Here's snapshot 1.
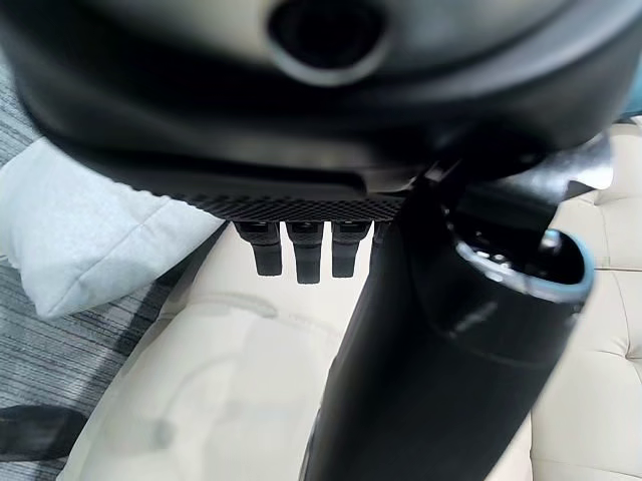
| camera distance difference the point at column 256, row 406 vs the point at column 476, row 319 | 18 centimeters |
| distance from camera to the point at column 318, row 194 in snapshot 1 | 7 centimeters |
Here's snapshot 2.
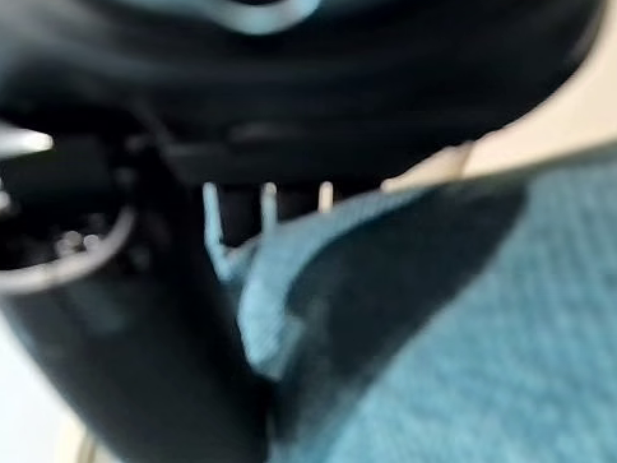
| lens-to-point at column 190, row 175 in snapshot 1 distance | 6 centimeters |
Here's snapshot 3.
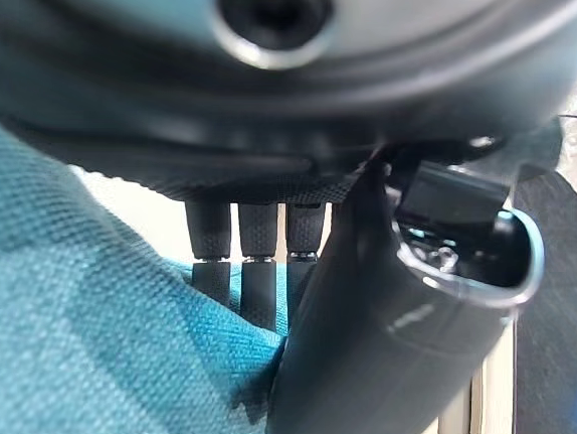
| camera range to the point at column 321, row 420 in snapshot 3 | 8 centimeters |
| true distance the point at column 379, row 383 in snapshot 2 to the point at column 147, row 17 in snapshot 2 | 7 centimeters |
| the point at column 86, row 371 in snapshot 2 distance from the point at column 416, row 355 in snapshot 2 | 6 centimeters |
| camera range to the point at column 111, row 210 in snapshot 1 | 25 centimeters |
